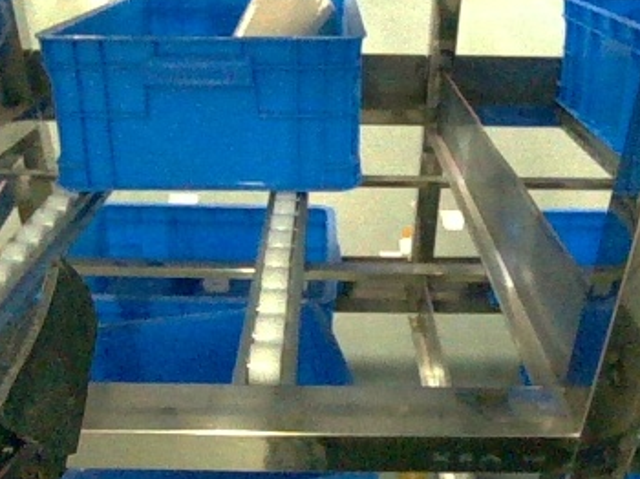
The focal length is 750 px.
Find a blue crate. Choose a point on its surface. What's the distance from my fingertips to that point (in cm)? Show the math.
Where the fingertips would meet: at (406, 310), depth ≈ 10.0 cm
Blue crate: at (172, 103), depth ≈ 73.4 cm
Forward = object depth - fingertip depth = 73.4 - 10.0 = 63.4 cm
Right of the fingertips ≈ -17.5 cm
Down from the fingertips ≈ -6.1 cm
Distance = √(forward² + right² + down²) = √(63.4² + (-17.5)² + (-6.1)²) = 66.1 cm
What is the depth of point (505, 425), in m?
0.460
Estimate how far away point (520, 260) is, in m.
0.637
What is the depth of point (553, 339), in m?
0.540
